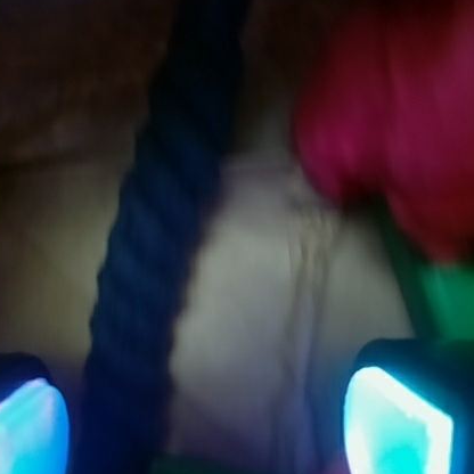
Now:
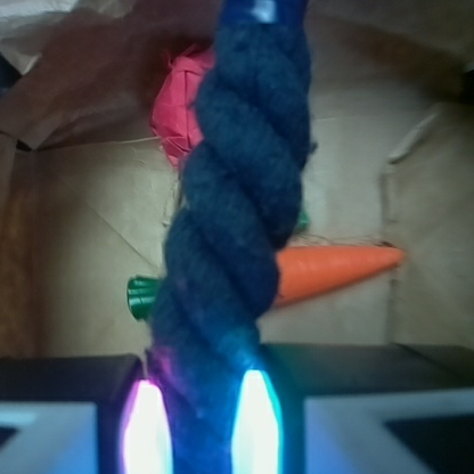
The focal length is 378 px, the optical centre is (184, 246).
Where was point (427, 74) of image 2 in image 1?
out of view
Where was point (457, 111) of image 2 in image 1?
out of view
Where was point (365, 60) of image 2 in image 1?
out of view
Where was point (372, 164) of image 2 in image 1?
out of view
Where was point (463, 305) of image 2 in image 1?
out of view
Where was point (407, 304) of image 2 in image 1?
out of view
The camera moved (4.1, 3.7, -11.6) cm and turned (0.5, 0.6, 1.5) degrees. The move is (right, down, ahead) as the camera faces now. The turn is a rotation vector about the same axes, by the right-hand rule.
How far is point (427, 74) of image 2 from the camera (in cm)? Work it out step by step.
In image 1: out of view, so can't triangulate
Estimated depth ≈ 17.4 cm
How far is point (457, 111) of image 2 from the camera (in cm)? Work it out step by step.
In image 1: out of view, so can't triangulate
Estimated depth ≈ 17.1 cm
